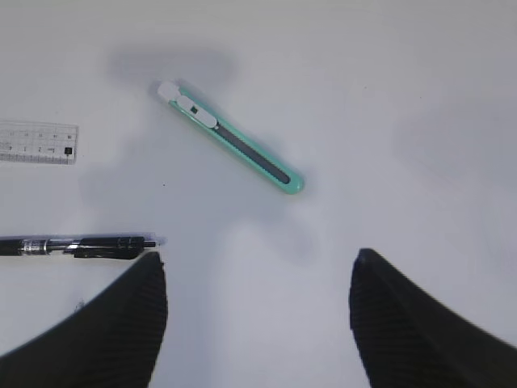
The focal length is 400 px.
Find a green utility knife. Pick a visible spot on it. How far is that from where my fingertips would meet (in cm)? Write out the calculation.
Where the fingertips would meet: at (256, 261), depth ≈ 12.1 cm
Green utility knife: at (178, 97), depth ≈ 29.1 cm
Ahead = object depth − fingertip depth = 29.1 − 12.1 = 17.0 cm
Right of the fingertips ≈ -5.8 cm
Down from the fingertips ≈ -8.5 cm
Total distance = √(ahead² + right² + down²) = √(17.0² + (-5.8)² + (-8.5)²) = 19.9 cm
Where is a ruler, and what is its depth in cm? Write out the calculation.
Position in the image: (45, 143)
Opposite edges: (36, 163), (39, 123)
Apparent span = √((39 − 36)² + (163 − 123)²) = 40 px
True span ≈ 3.0 cm
Distance from the camera = focal length × true span / apparent span = 400 × 3.0 / 40 = 30.0 cm
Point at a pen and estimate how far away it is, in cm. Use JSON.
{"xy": [124, 248], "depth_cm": 28.0}
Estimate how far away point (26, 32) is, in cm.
30.9
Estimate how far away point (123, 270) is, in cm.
28.8
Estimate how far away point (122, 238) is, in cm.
28.3
